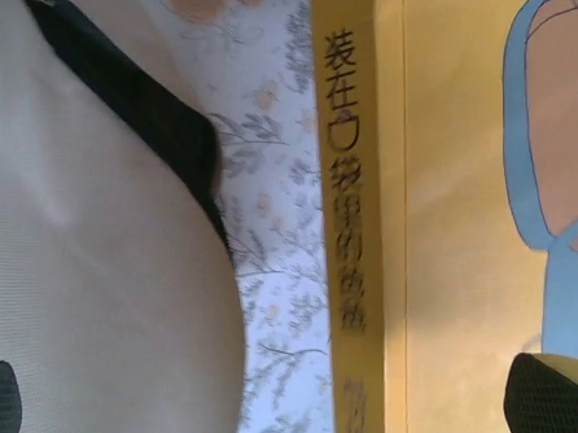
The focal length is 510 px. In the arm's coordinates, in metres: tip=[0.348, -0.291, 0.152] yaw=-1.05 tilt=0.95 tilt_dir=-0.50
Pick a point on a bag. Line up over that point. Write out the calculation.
Bag: at (17, 227)
Where the gripper would land: (45, 313)
Gap right in the picture ≈ -0.004 m
Gap up in the picture ≈ 0.025 m
Picture right, in the arm's axes = (cos(yaw), sin(yaw)) = (cos(-1.05), sin(-1.05)) = (0.498, -0.867)
Picture up, in the arm's axes = (-sin(yaw), cos(yaw)) = (0.867, 0.498)
Move = gap right × picture right + gap up × picture up = -0.004 × (0.498, -0.867) + 0.025 × (0.867, 0.498) = (0.020, 0.016) m
Target = tip + move = (0.348, -0.291) + (0.020, 0.016) = (0.368, -0.275) m
Length of the move = √(0.020² + 0.016²) = 0.026 m
Lined up already (within 0.02 m)? 0.026 ≥ 0.02, so no
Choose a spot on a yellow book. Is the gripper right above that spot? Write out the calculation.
Yellow book: at (489, 16)
Where the gripper would land: (45, 313)
Gap right in the picture ≈ 0.030 m
Gap up in the picture ≈ 0.067 m
Picture right, in the arm's axes = (cos(yaw), sin(yaw)) = (cos(-1.05), sin(-1.05)) = (0.498, -0.867)
Picture up, in the arm's axes = (-sin(yaw), cos(yaw)) = (0.867, 0.498)
Move = gap right × picture right + gap up × picture up = 0.030 × (0.498, -0.867) + 0.067 × (0.867, 0.498) = (0.073, 0.007) m
Target = tip + move = (0.348, -0.291) + (0.073, 0.007) = (0.421, -0.284) m
Length of the move = √(0.073² + 0.007²) = 0.073 m
Lined up (within 0.02 m)? 0.073 ≥ 0.02, so no
